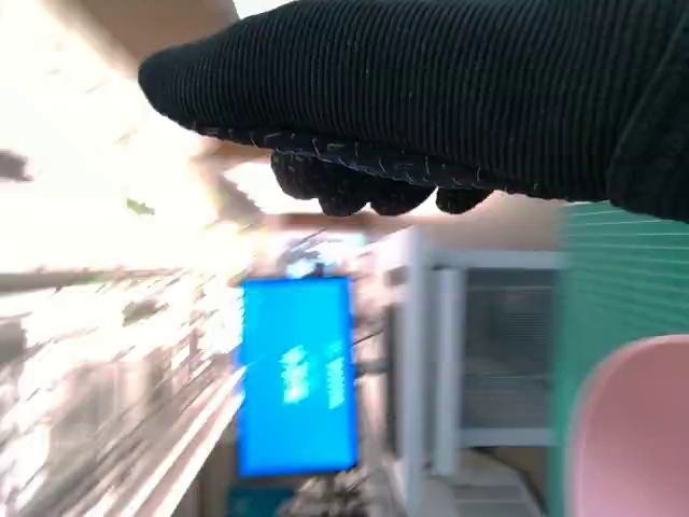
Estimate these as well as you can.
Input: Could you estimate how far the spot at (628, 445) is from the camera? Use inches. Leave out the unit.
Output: 8
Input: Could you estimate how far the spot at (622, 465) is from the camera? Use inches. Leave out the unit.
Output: 8
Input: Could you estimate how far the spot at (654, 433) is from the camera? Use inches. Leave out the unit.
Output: 8
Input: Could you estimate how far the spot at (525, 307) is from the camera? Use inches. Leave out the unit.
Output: 47
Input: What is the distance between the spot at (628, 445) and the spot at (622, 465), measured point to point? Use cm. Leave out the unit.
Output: 1
